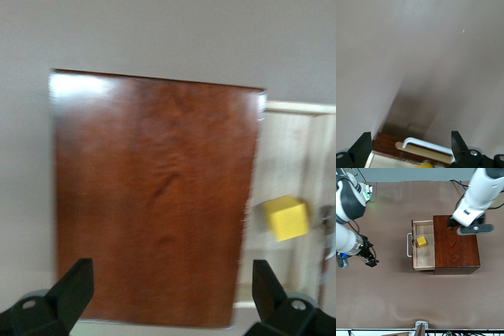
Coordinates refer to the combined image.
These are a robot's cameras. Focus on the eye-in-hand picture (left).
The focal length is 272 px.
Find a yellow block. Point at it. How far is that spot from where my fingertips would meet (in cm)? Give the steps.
Where the fingertips would meet: pixel (172, 273), depth ≈ 16.4 cm
Yellow block: pixel (285, 218), depth ≈ 41.1 cm
Forward = object depth - fingertip depth = 41.1 - 16.4 = 24.7 cm
Right of the fingertips ≈ 15.6 cm
Down from the fingertips ≈ 0.9 cm
Straight-line distance = √(forward² + right² + down²) = √(24.7² + 15.6² + 0.9²) = 29.2 cm
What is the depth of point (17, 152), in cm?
55.0
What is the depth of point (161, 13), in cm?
50.6
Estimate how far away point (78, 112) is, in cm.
33.2
